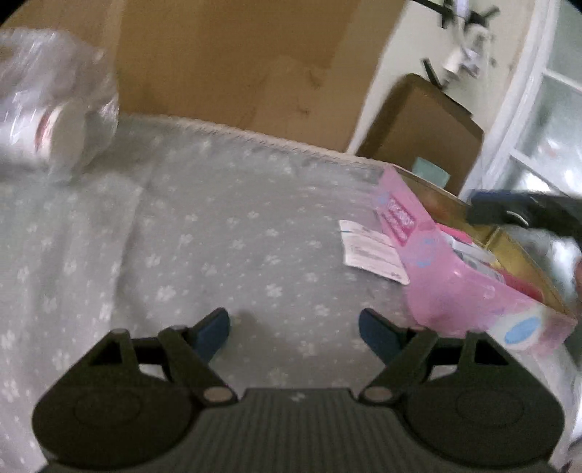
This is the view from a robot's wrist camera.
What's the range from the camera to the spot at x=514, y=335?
Approximately 20.5 cm.

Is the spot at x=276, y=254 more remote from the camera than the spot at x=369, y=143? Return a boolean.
false

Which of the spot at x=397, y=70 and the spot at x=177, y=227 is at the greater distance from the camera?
The farther one is the spot at x=397, y=70.

